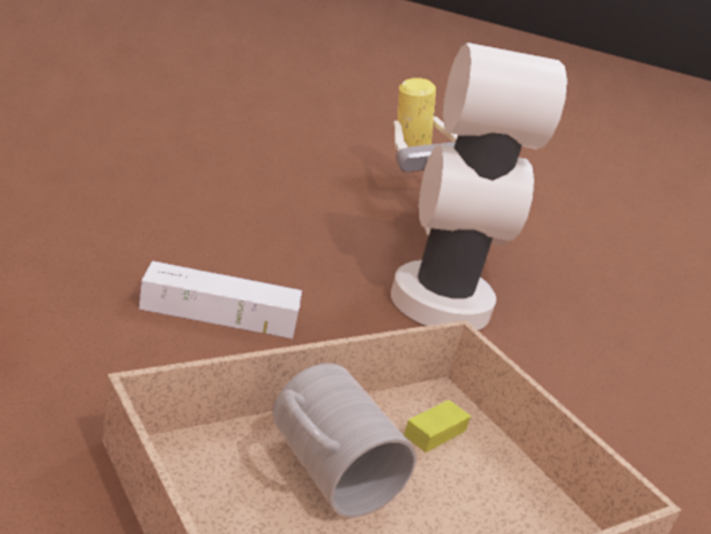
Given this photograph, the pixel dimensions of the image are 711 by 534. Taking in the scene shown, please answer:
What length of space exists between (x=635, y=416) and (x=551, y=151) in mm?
988

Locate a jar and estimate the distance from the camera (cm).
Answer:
(417, 112), 136.2 cm

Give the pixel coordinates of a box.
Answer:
[219, 299]

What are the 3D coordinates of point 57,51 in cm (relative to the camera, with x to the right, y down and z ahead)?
(-63.7, -45.9, 172.7)

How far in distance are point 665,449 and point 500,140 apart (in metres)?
0.388

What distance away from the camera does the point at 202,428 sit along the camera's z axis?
0.762m

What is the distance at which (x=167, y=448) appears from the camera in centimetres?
72.8

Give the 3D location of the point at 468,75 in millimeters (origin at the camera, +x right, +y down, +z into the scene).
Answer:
(124, -210, 906)

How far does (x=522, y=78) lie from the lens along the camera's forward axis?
909 mm

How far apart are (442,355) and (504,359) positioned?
0.265 ft

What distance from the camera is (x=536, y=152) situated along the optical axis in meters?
1.798

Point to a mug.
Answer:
[343,440]

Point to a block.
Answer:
[437,425]

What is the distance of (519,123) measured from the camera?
92.2 centimetres

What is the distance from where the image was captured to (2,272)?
0.930 m

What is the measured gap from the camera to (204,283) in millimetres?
928

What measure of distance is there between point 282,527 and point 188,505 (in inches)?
3.19

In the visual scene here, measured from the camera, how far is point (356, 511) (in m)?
0.705
